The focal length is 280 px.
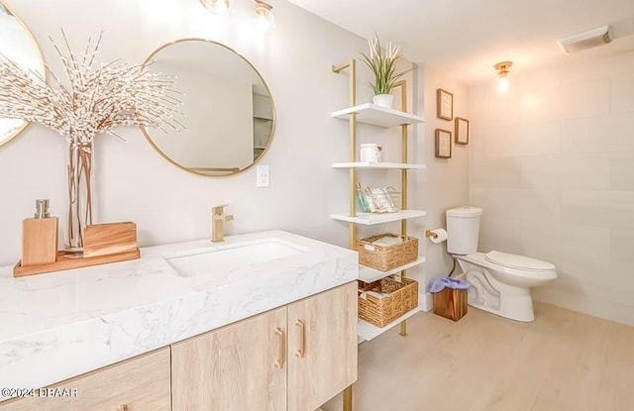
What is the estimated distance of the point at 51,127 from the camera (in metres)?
0.98

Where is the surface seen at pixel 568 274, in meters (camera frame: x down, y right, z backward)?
(0.62, 2.25, -2.55)

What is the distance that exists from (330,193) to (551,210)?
2215mm

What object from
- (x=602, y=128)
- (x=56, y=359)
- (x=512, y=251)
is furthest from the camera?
(x=512, y=251)

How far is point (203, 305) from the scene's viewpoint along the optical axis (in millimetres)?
750

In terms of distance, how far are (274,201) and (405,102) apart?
4.34 feet

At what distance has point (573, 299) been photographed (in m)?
2.53

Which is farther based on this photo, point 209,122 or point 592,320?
point 592,320

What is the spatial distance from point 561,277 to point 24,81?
3.72 meters

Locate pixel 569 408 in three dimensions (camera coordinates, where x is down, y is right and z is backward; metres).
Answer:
(1.04, 1.29, -1.46)

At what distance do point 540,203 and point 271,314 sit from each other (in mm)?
2896

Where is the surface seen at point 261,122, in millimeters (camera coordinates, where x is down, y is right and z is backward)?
(-445, -299, -1519)

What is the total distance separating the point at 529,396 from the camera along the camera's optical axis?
1538 mm

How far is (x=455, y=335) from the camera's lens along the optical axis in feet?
7.04

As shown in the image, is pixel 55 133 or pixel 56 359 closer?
pixel 56 359

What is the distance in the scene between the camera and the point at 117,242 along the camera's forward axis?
1.02 m

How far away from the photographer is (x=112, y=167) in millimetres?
1129

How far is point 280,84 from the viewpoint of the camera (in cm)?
160

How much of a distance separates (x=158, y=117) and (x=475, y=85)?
3.10 metres

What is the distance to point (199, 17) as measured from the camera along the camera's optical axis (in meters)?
1.32

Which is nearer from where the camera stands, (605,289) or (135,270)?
(135,270)

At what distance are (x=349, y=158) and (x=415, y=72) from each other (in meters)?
1.17

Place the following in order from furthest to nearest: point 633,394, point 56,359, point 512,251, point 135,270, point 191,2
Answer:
1. point 512,251
2. point 633,394
3. point 191,2
4. point 135,270
5. point 56,359
